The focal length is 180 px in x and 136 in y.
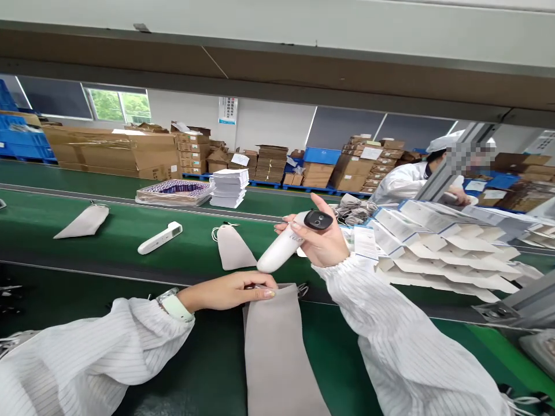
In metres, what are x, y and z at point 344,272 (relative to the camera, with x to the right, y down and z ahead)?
(0.076, 0.099, 0.215)

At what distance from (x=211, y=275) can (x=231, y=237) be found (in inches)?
5.22

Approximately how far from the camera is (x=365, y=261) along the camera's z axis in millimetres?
228

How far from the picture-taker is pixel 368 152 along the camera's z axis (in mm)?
3011

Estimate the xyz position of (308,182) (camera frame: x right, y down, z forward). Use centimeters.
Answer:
(55.5, -61.4, 339.1)

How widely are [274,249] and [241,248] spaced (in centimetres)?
19.5

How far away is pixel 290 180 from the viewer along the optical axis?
11.220 ft

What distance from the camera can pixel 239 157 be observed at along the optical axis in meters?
3.04

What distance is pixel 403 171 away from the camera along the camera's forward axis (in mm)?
1001

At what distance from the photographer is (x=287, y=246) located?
0.26 metres

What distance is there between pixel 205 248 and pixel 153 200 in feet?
1.25

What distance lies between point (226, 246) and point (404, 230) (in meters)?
0.46

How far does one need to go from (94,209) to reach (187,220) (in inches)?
10.67

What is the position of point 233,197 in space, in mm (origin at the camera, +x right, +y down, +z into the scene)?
(-171, -54, 678)

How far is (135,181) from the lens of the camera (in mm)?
1025

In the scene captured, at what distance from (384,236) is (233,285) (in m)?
0.46

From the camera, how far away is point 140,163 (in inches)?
37.05

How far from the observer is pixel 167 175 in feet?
4.02
